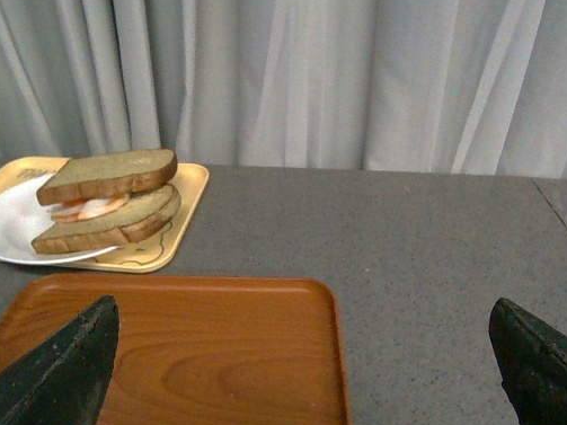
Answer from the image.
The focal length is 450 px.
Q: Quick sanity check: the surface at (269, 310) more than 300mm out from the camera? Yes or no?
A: Yes
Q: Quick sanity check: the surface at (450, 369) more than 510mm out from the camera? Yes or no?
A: No
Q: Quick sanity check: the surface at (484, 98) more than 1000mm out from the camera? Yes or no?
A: No
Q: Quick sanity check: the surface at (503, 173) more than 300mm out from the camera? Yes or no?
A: Yes
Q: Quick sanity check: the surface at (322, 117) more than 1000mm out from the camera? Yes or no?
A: No
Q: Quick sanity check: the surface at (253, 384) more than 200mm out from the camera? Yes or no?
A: Yes
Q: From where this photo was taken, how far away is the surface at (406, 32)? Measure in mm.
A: 534
